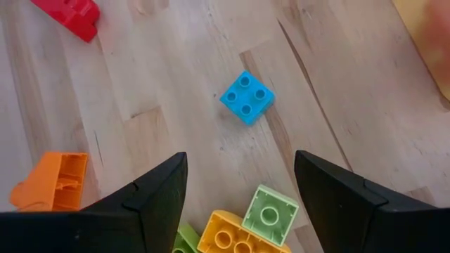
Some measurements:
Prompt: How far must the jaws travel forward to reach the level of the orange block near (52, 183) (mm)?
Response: ~76 mm

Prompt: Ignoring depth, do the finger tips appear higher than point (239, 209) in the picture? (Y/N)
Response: Y

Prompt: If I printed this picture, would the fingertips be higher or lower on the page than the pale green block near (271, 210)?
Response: higher

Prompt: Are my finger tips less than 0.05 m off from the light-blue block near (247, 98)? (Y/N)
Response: N

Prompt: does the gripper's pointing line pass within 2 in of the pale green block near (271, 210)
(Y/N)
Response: N

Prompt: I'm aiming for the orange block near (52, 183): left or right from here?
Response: left

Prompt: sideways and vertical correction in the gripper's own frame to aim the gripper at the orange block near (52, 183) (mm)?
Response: left 165 mm; down 65 mm

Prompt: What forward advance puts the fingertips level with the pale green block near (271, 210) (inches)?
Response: ~1.6 in

